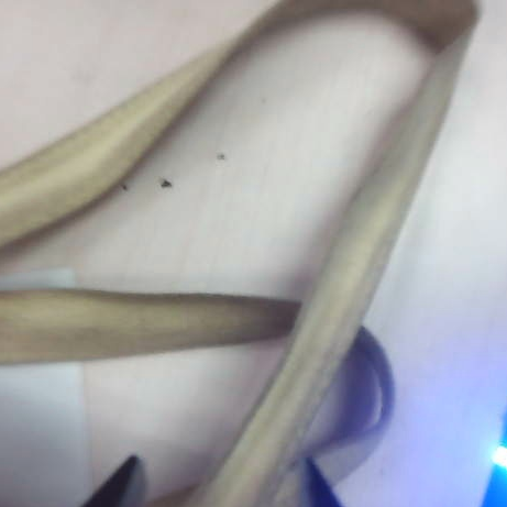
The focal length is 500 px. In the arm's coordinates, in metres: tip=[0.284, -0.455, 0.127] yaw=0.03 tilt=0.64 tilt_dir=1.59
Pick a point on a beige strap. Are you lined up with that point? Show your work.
Beige strap: pixel (348, 286)
Spot straight below the gripper: (240, 402)
Gap right in the picture: about 0.035 m
Gap up in the picture: about 0.041 m
Picture right, in the arm's axes = (cos(yaw), sin(yaw)) = (cos(0.03), sin(0.03)) = (1.000, 0.030)
Picture up, in the arm's axes = (-sin(yaw), cos(yaw)) = (-0.030, 1.000)
Move = gap right * picture right + gap up * picture up = 0.035 * (1.000, 0.030) + 0.041 * (-0.030, 1.000) = (0.034, 0.042) m
Target = tip + move = (0.284, -0.455) + (0.034, 0.042) = (0.318, -0.413) m
Distance to move = sqrt(0.034^2 + 0.042^2) = 0.054 m
Lined up (within 0.02 m)? 0.054 >= 0.02, so no
